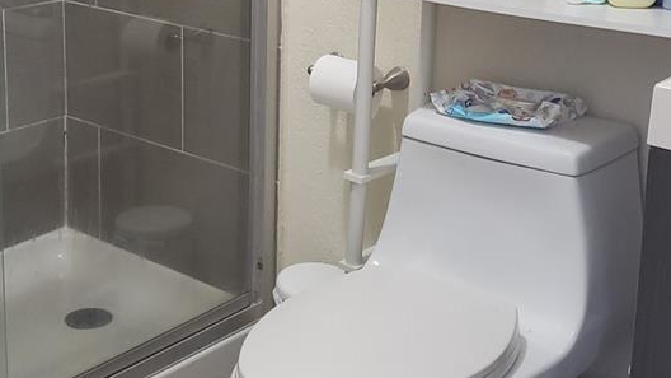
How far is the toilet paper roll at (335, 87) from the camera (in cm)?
219.7
